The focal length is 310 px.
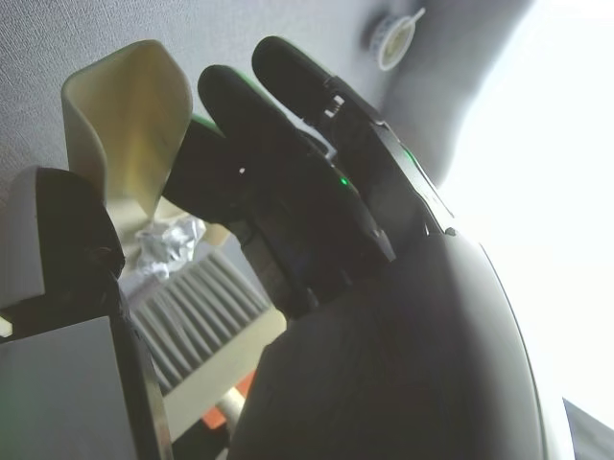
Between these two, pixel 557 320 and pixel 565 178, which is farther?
pixel 557 320

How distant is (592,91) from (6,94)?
0.392 metres

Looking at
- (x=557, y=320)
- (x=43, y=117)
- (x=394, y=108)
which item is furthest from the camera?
(x=557, y=320)

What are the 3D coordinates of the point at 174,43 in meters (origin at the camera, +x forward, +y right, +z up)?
(0.139, -0.069, 0.090)

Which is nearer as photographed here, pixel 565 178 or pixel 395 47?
pixel 395 47

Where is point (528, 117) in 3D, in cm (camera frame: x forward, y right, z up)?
(31.9, 20.3, 13.0)

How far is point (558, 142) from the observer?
0.321 m

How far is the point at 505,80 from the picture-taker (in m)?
0.301

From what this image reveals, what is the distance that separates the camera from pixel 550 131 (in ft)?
1.041

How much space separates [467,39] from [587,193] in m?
0.211

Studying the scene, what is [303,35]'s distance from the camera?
0.200m

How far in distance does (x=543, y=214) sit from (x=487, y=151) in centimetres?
10.8

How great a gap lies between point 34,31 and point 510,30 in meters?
0.324

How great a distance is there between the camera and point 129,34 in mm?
125

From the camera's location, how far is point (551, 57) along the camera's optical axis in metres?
0.268

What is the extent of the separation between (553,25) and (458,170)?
181mm

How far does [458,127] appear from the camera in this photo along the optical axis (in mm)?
357

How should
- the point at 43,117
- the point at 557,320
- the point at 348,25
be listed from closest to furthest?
1. the point at 43,117
2. the point at 348,25
3. the point at 557,320

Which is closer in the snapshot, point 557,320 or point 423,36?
point 423,36

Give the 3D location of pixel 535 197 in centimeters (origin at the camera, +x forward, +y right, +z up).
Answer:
(38.2, 25.1, 5.7)

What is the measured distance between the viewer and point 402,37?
0.892 feet

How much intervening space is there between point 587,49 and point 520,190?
16.5 cm

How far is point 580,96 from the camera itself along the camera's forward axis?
0.918 ft
